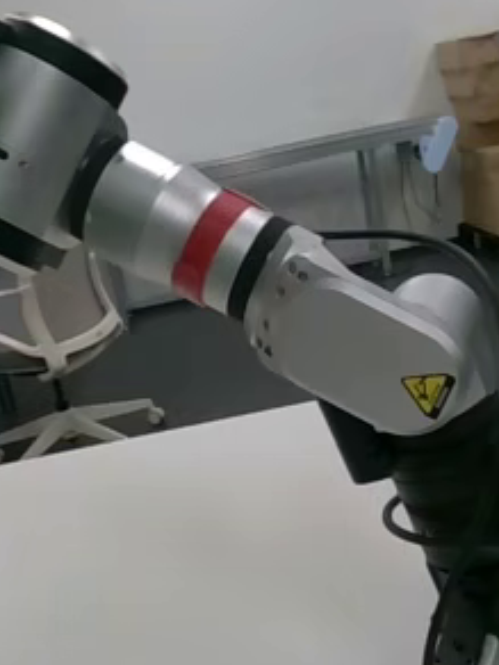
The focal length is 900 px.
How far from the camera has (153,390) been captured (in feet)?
12.441

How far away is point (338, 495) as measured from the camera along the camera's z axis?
0.934 metres

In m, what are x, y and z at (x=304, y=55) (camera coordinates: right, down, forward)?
(0.293, -1.475, 5.052)

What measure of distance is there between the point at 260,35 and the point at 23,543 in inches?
175.85

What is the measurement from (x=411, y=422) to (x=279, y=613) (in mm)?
315

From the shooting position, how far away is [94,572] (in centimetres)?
86.2

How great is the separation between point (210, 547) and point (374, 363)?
447 mm

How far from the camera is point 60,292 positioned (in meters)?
3.124

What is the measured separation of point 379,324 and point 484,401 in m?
0.074

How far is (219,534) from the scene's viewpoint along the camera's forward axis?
35.38 inches

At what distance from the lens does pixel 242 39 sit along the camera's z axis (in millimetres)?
5038

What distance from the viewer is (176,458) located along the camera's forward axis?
44.57 inches

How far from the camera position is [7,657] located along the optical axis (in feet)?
2.419

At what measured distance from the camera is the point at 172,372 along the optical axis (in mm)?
4004

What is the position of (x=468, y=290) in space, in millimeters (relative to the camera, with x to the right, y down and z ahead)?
(124, -23, 516)

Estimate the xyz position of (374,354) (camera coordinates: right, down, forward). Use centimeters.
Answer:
(6.6, 1.3, 47.8)
